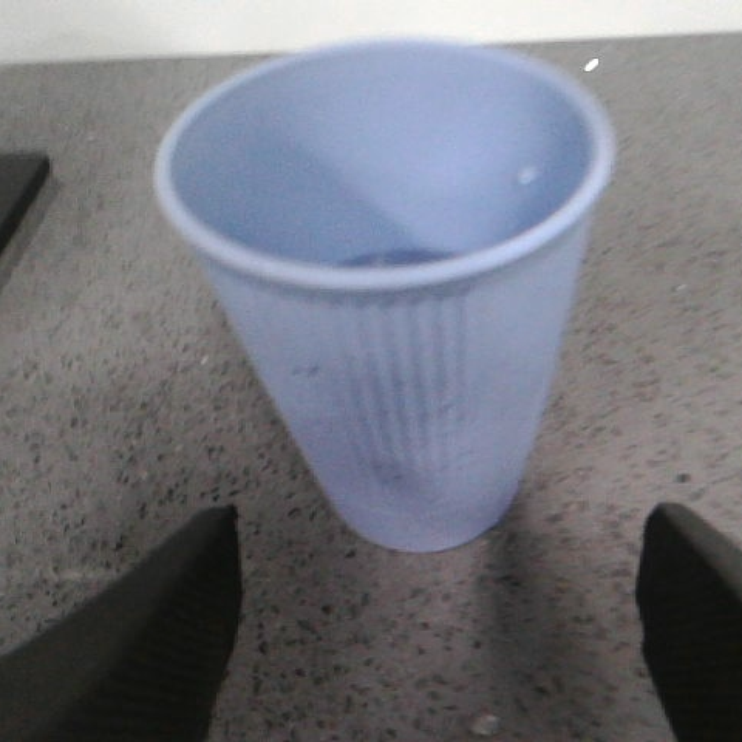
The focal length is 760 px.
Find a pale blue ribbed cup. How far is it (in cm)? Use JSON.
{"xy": [379, 201], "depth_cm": 18.6}
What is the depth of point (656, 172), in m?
0.317
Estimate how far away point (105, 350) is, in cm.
25.3
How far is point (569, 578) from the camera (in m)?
0.193
